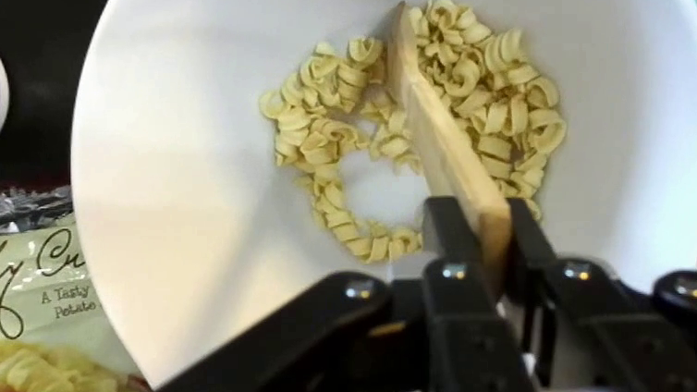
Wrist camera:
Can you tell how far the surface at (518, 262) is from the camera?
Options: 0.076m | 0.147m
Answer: 0.147m
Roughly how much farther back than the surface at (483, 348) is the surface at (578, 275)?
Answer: 0.029m
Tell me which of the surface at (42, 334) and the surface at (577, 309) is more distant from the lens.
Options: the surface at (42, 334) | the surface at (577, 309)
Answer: the surface at (42, 334)
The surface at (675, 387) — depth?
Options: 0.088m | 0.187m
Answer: 0.088m
